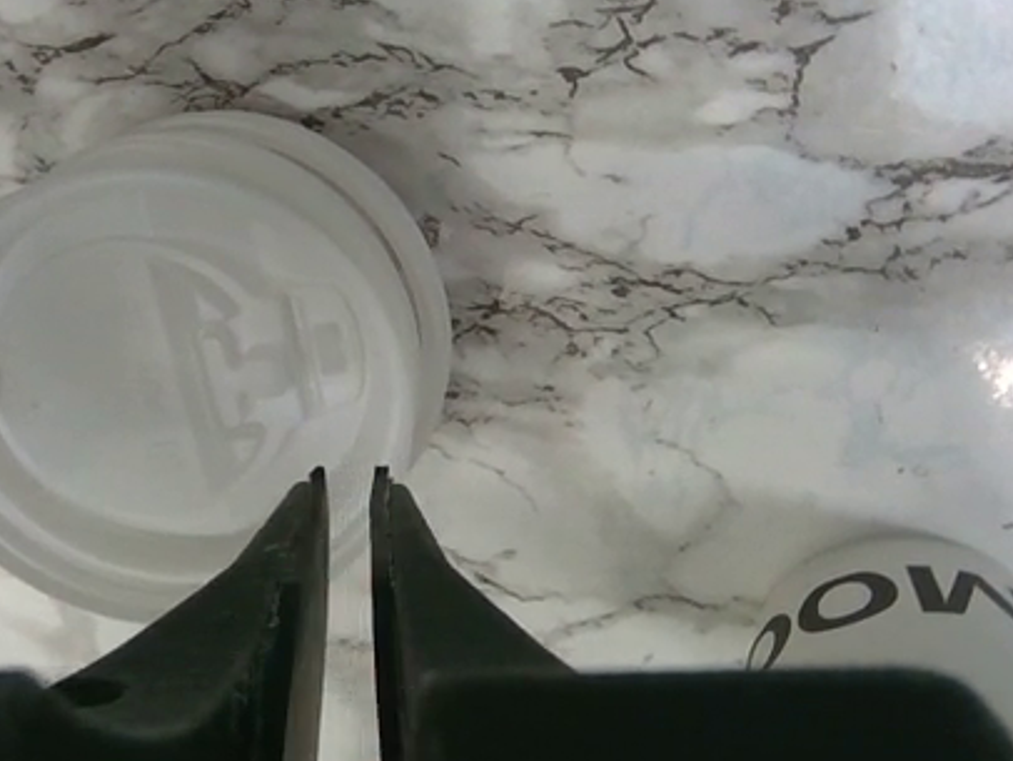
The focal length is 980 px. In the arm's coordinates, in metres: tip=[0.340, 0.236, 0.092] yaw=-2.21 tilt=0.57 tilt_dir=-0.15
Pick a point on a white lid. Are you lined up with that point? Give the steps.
White lid: pixel (198, 318)
Where the gripper would land: (416, 409)
Gap right in the picture ≈ -0.037 m
Gap up in the picture ≈ 0.018 m
Picture right, in the arm's axes = (cos(yaw), sin(yaw)) = (cos(-2.21), sin(-2.21)) = (-0.597, -0.803)
Picture up, in the arm's axes = (-sin(yaw), cos(yaw)) = (0.803, -0.597)
Move = gap right · picture right + gap up · picture up = -0.037 · (-0.597, -0.803) + 0.018 · (0.803, -0.597) = (0.037, 0.019) m
Target = tip + move = (0.340, 0.236) + (0.037, 0.019) = (0.377, 0.255) m
Length of the move = √(0.037² + 0.019²) = 0.042 m
Lined up (within 0.02 m)? 0.042 ≥ 0.02, so no
